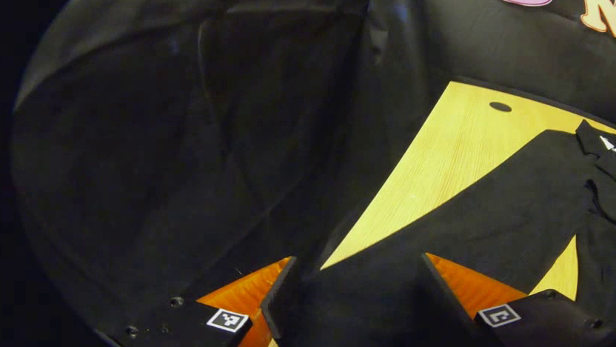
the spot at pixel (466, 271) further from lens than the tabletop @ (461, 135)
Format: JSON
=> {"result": false}
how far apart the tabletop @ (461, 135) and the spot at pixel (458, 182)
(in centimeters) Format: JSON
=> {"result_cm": 12.6}
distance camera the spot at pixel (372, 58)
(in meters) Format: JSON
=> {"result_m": 0.667}
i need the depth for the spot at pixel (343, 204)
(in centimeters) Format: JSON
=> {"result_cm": 68.4}
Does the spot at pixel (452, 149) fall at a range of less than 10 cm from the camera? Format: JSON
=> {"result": false}
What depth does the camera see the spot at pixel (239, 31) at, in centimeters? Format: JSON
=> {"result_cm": 26.3}
